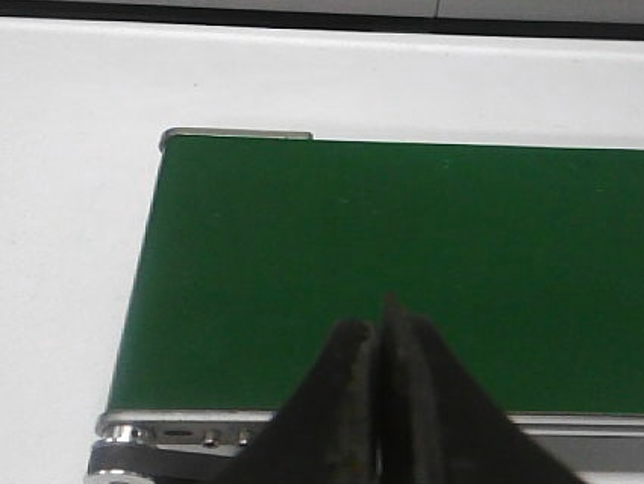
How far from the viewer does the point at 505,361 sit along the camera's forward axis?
32.8 cm

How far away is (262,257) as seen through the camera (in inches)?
14.10

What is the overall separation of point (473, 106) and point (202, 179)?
21.7 cm

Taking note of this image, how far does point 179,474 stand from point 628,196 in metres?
0.254

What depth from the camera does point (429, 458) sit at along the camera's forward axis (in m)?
0.073

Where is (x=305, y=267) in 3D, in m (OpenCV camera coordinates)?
(-0.008, 0.012, 0.355)

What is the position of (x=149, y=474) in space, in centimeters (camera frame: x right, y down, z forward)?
(-6.6, 8.9, 30.4)

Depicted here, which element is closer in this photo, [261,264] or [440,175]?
[261,264]

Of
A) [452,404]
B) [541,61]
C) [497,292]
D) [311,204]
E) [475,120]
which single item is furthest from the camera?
[541,61]

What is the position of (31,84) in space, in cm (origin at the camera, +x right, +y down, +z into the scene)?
(-19.3, -10.6, 51.3)

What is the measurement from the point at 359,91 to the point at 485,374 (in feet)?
0.831

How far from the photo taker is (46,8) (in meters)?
0.552

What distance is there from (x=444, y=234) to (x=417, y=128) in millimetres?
150

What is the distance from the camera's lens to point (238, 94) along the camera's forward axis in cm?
51.0

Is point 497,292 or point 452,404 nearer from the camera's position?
point 452,404

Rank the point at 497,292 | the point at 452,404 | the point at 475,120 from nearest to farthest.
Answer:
the point at 452,404, the point at 497,292, the point at 475,120

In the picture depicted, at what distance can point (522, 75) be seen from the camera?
0.526 metres

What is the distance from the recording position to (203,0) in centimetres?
54.4

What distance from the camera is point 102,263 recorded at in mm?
435

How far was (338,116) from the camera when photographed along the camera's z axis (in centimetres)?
50.2

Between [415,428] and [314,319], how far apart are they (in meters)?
0.260

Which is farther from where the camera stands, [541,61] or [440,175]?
[541,61]

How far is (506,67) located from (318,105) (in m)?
0.143
